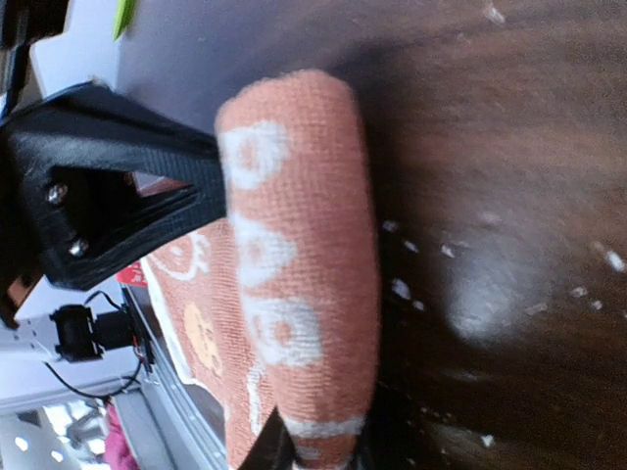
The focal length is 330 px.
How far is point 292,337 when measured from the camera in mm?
63

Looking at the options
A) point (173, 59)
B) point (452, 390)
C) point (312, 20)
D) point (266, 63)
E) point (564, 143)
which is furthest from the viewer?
point (173, 59)

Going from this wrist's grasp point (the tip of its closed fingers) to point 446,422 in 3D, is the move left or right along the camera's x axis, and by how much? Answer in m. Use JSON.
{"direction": "right", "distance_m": 0.031}

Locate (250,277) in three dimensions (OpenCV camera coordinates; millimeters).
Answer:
(-14, 9, 66)

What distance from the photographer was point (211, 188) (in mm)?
94

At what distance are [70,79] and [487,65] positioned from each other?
72.3 centimetres

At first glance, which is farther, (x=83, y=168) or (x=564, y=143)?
(x=83, y=168)

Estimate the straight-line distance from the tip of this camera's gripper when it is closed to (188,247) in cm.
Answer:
9.5

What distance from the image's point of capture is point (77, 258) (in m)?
0.094

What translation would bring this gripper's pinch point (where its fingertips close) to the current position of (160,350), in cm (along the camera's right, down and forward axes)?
(-19.0, 8.5, 25.7)

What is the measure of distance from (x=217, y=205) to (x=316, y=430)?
0.225 feet

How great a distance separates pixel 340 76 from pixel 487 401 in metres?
0.091

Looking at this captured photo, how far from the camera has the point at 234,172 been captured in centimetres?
6.6

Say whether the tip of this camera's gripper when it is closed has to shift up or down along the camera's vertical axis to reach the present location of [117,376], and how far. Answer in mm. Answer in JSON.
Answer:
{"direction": "down", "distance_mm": 256}

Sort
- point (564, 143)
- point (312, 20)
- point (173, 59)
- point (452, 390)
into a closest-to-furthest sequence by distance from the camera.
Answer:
point (564, 143), point (452, 390), point (312, 20), point (173, 59)

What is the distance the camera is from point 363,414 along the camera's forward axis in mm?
66

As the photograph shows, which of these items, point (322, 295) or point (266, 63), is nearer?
point (322, 295)

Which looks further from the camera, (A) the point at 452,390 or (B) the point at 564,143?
(A) the point at 452,390

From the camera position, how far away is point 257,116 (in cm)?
6.2

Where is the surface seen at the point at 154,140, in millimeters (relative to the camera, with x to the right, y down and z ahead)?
(-47, -27, 86)

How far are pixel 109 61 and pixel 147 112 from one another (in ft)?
2.083

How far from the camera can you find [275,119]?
0.203ft

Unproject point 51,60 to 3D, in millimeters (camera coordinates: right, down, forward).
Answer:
(-526, -340, 443)

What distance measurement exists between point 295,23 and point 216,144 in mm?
49

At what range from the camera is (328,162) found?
63mm

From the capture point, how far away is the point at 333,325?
6.3 centimetres

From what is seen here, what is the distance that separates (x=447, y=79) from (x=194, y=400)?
311 millimetres
